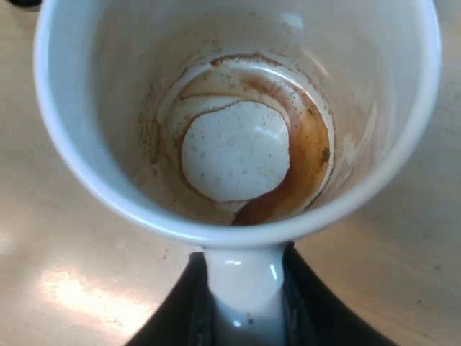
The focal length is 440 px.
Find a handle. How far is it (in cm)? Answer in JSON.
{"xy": [245, 277], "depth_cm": 9.5}
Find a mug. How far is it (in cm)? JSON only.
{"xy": [167, 115], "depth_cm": 16.0}
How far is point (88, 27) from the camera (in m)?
0.106
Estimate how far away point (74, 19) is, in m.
0.100
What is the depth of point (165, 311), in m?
0.082
